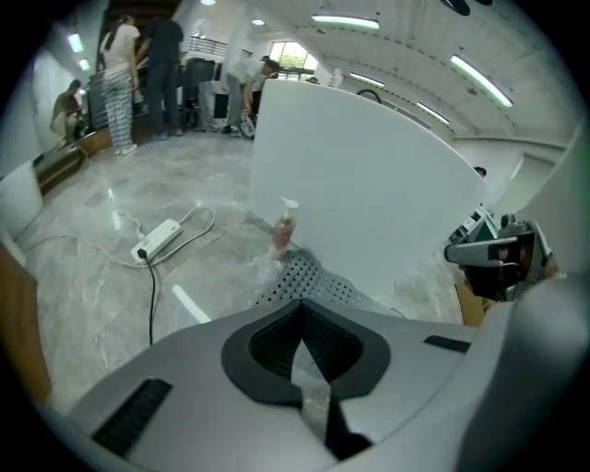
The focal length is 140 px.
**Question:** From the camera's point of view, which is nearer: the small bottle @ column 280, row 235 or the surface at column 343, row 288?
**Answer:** That's the small bottle @ column 280, row 235.

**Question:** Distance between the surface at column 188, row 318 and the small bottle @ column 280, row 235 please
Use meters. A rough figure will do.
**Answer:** 0.39 meters

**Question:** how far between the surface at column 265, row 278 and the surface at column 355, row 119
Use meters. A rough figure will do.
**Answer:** About 0.56 meters.

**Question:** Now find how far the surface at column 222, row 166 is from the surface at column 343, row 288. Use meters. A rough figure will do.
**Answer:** It comes to 1.15 meters.

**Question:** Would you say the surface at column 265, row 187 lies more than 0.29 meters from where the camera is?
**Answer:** yes

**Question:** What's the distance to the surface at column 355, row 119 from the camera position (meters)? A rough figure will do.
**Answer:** Roughly 0.27 meters from the viewpoint.

